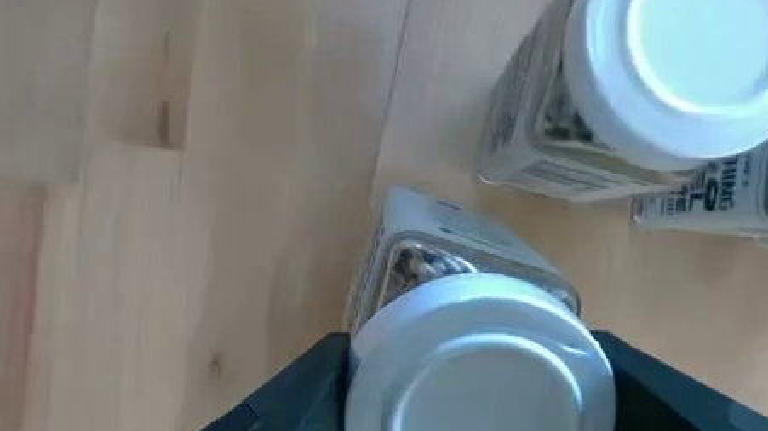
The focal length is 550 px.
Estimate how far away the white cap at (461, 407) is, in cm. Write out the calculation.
Real size ~ 4.2 cm
Edges: (346, 407), (613, 407)
Apparent size = 613 - 346 = 267 px
Depth = focal length * real size / apparent size = 550 * 4.2 / 267 = 8.7 cm
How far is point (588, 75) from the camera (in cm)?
10.2
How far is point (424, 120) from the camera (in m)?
0.247
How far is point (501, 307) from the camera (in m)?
0.085
